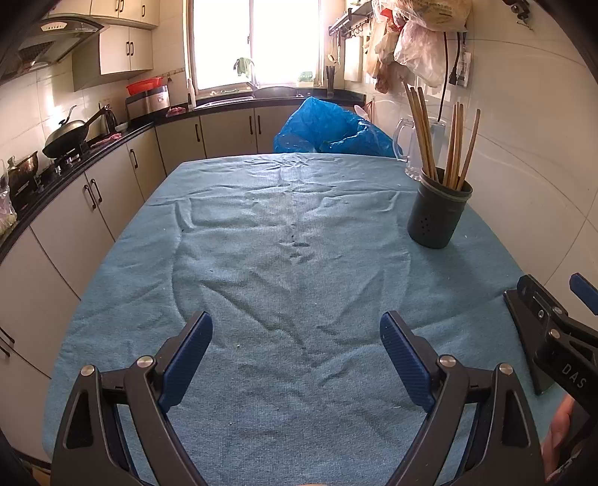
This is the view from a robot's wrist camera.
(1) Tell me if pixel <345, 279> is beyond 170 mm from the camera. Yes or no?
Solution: Yes
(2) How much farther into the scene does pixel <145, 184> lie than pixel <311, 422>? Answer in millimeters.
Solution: 1068 mm
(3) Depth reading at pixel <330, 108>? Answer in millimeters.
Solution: 725 mm
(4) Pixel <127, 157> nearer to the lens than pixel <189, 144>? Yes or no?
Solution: Yes
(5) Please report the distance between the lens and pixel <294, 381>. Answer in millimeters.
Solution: 173 mm
